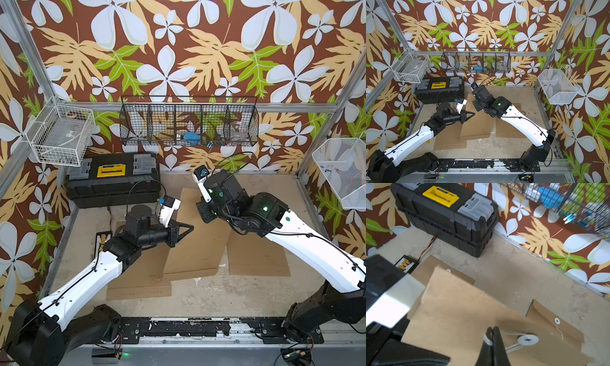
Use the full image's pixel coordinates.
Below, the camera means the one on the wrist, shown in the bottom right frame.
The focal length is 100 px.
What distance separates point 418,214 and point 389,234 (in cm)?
23.6

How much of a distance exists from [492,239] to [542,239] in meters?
0.258

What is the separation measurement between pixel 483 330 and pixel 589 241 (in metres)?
0.545

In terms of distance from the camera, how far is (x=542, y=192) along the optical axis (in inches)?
10.92

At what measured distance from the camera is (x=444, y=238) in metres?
0.494

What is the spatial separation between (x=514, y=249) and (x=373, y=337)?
0.561m

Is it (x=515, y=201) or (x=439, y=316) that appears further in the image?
(x=515, y=201)

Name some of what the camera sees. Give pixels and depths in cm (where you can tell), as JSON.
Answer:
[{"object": "white string", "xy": [517, 348]}, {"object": "brown file bag", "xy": [456, 310], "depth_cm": 9.6}, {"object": "round button", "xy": [528, 339], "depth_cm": 12.1}]

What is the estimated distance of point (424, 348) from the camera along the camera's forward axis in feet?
0.420

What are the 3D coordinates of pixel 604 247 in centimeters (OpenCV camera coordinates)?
(46.6, -10.0, 39.0)

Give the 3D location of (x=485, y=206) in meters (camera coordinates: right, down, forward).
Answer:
(-0.007, -0.243, 0.397)

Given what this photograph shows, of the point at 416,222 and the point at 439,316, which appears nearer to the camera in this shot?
the point at 439,316

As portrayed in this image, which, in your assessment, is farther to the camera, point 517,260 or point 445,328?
point 517,260

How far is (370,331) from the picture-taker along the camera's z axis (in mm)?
112

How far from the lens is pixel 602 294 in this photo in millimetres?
522

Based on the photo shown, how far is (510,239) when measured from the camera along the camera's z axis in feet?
1.985

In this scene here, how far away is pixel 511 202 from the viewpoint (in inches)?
18.58

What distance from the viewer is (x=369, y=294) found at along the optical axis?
70 millimetres
